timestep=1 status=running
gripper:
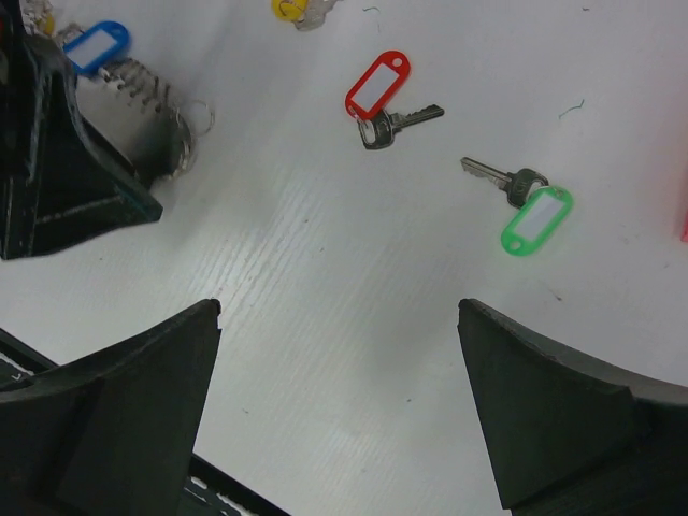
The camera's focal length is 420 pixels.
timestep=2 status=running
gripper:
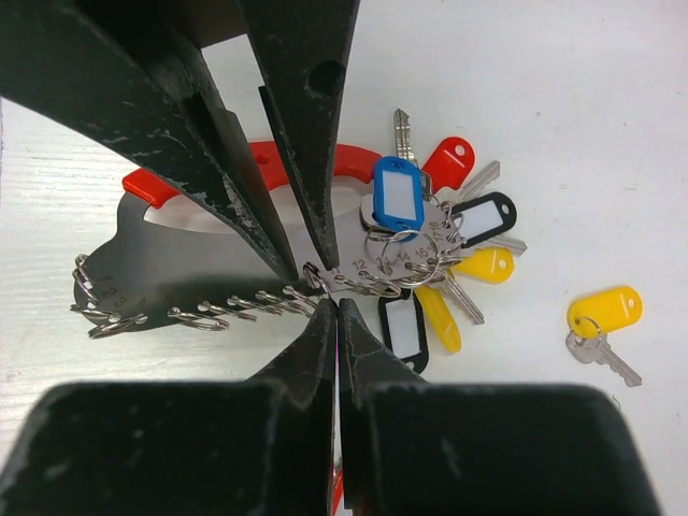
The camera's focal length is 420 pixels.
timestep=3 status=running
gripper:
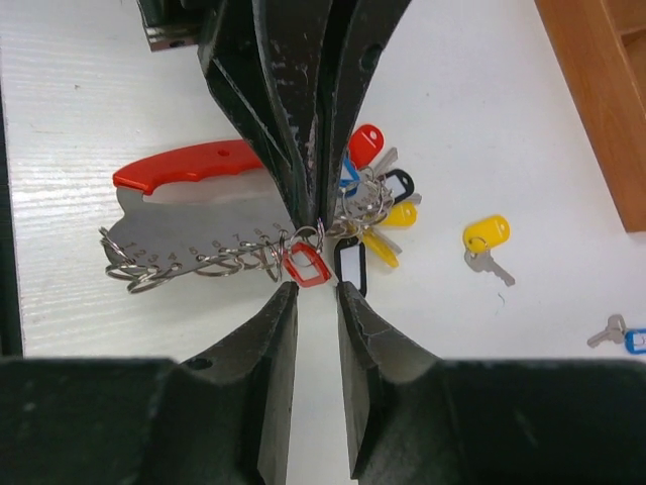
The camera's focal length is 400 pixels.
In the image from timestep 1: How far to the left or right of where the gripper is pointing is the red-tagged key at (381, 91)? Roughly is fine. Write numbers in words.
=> right: twenty-five millimetres
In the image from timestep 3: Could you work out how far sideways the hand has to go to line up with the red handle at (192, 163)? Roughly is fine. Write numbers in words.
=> left: sixty-eight millimetres
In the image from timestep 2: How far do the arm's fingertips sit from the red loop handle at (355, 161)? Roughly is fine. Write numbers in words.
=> eighty millimetres
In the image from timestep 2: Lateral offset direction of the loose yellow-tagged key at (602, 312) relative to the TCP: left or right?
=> right
